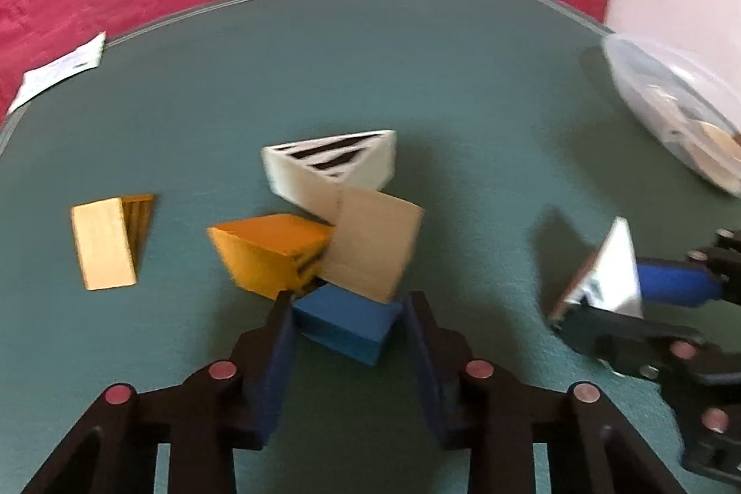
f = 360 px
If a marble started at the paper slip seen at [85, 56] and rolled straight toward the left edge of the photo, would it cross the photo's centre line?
no
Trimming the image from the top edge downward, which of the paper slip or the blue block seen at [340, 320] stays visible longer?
the blue block
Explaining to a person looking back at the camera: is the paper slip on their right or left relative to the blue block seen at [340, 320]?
right
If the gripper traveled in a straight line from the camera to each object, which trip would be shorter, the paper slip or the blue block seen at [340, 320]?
the blue block
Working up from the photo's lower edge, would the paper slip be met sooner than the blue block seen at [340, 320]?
no
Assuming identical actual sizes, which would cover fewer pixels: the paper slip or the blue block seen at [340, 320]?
the paper slip
